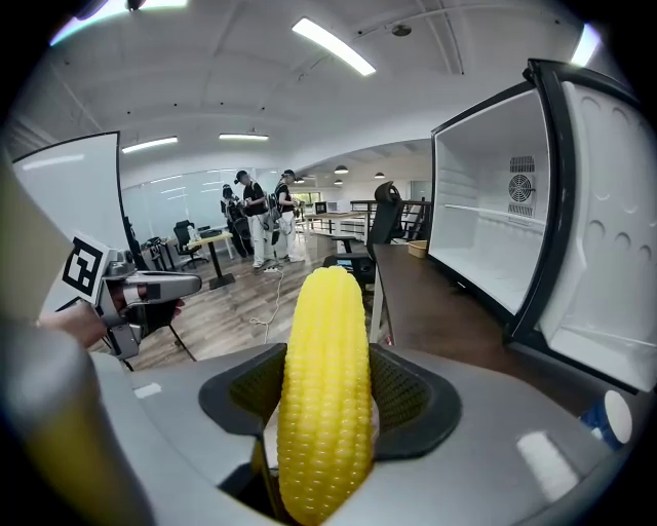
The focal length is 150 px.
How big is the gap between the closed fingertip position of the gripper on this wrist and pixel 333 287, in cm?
3.7

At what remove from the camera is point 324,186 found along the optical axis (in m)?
5.12

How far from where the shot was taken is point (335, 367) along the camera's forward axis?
0.266 ft

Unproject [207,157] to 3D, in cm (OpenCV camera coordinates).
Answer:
(-316.9, -273.9, 299.2)

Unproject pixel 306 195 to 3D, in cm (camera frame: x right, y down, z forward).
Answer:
(-76.5, -225.9, 500.5)

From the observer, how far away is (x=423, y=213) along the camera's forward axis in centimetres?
280.0

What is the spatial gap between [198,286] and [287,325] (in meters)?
1.30

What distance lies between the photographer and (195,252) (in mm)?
3203

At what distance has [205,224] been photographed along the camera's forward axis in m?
3.45

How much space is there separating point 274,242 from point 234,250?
5.230 feet

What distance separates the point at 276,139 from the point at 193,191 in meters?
2.78

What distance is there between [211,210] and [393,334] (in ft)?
15.89

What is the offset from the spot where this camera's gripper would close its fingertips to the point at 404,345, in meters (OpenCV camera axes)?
(0.139, 0.092, 0.129)

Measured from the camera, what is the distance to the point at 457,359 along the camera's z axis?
0.19m

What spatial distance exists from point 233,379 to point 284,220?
279.4cm

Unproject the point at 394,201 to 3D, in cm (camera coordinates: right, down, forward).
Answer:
(46.7, -43.0, 101.8)

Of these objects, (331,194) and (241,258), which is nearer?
(241,258)

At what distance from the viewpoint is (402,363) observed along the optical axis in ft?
0.22

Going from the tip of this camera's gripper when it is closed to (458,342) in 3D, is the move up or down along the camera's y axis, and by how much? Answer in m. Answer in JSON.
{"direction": "down", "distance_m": 0.094}

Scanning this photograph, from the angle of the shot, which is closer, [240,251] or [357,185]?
[240,251]

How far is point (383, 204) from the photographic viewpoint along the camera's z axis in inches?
48.77

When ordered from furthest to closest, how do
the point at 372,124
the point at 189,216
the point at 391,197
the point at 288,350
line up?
1. the point at 189,216
2. the point at 372,124
3. the point at 391,197
4. the point at 288,350

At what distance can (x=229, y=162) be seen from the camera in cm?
340.5

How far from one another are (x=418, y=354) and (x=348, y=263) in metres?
1.25

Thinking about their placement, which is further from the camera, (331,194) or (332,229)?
(331,194)

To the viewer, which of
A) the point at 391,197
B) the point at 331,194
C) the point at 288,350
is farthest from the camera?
the point at 331,194

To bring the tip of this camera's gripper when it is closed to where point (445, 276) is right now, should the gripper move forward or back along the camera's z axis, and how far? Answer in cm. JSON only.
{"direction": "forward", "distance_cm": 33.8}
